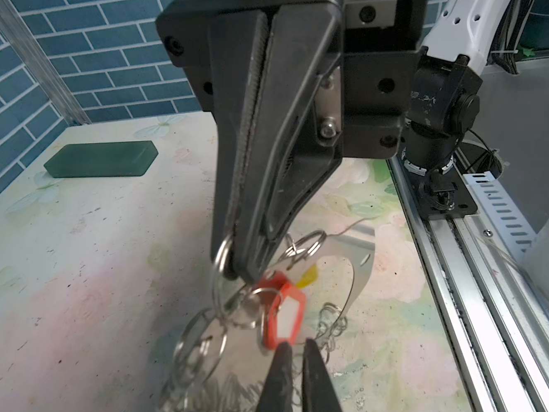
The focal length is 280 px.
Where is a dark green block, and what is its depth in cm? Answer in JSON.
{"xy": [120, 158], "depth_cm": 50.3}
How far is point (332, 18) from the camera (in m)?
0.080
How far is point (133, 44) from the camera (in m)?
0.607
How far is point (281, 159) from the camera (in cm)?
7.8
